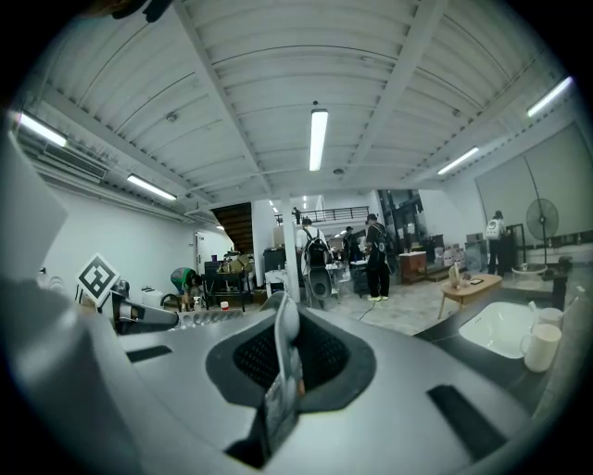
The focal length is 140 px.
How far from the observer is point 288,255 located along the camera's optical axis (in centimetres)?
318.0

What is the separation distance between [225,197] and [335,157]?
2946mm

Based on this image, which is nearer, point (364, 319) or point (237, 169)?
point (364, 319)

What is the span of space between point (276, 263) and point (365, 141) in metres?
3.129

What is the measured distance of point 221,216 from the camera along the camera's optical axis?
13.406 feet

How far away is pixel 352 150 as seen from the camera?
2278 millimetres

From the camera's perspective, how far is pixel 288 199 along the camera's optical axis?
131.52 inches

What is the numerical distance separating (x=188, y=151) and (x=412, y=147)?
161.28 inches

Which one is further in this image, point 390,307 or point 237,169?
point 237,169

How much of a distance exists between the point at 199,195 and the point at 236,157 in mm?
1501

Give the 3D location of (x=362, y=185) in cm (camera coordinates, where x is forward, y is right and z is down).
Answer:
(337.0, 166.1, -143.8)

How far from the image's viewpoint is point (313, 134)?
149.2 centimetres

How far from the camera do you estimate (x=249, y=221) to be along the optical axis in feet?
14.258

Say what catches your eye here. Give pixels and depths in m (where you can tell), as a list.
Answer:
- white ribbed ceiling [371,111]
- strip light [318,138]: 1.571 m

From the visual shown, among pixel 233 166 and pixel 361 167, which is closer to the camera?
pixel 233 166

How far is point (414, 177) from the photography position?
302.3 cm

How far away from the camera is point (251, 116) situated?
1402mm

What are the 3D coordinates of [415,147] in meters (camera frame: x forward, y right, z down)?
(1.997, 2.307, -1.845)
